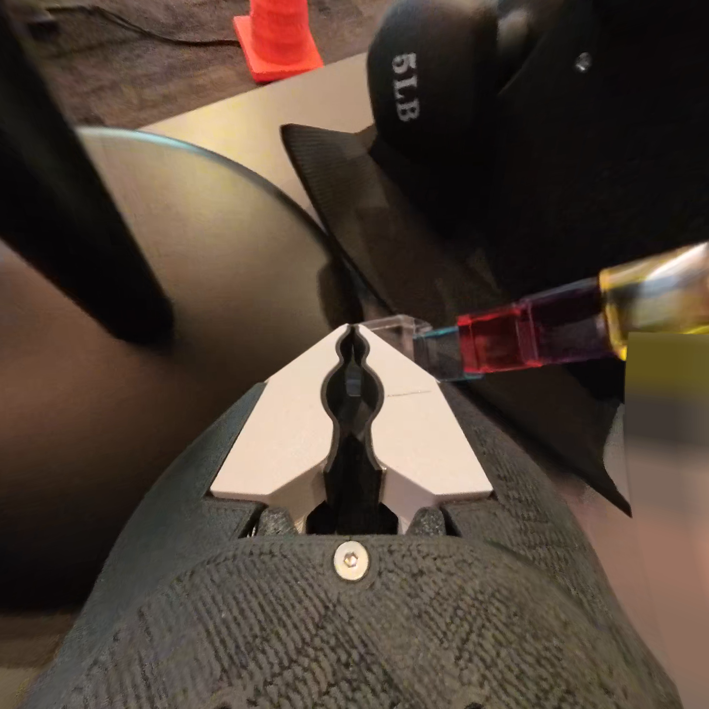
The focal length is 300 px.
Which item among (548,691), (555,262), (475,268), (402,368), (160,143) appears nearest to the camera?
(548,691)

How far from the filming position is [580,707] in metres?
0.037

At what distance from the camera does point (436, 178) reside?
23.8 cm

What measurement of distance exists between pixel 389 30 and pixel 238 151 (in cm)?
12.5

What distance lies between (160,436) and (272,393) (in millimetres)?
75

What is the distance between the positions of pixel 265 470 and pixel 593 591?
65 mm

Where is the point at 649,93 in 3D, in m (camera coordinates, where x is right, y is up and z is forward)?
(0.145, 0.128, 0.146)

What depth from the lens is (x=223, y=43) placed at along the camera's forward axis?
1.167 m

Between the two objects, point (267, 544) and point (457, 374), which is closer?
point (267, 544)

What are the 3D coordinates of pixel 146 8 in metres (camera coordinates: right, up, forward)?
(-0.758, 1.263, 1.086)

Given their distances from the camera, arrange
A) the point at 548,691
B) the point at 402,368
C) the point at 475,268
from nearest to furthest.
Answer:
the point at 548,691
the point at 402,368
the point at 475,268

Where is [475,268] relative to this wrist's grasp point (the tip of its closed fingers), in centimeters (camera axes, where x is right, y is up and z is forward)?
(10.9, 6.4, 11.4)

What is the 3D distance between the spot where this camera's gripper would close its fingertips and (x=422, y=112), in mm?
133

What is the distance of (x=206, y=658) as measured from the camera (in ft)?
0.132

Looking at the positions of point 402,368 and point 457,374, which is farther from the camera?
point 457,374

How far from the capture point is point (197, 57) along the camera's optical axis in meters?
1.103

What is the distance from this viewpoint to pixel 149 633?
0.139ft

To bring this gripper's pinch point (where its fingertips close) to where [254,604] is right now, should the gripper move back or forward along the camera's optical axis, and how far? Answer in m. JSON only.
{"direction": "back", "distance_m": 0.108}

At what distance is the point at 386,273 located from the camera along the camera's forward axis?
0.218 meters

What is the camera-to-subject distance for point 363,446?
0.193 m

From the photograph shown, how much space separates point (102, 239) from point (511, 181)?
0.239 meters

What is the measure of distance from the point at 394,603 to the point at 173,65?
1605 millimetres

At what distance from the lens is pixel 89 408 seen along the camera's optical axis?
124 millimetres

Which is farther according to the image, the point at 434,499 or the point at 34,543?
the point at 34,543

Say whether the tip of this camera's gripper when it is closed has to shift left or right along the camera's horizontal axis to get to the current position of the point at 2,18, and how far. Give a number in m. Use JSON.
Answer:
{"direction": "left", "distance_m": 0.054}

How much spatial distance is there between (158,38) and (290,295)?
1.568 metres

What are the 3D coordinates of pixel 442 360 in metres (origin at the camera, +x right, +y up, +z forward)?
(0.040, -0.003, 0.136)
